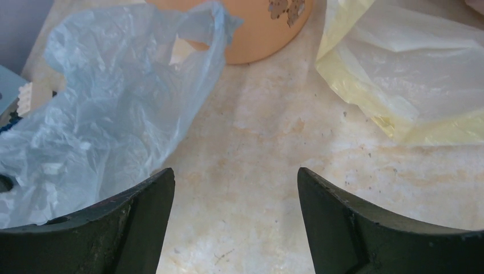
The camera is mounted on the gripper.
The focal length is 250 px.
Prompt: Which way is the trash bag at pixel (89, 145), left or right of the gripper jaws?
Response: To reach the trash bag at pixel (89, 145), the hand has to go left.

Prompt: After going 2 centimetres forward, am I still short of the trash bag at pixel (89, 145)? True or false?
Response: true

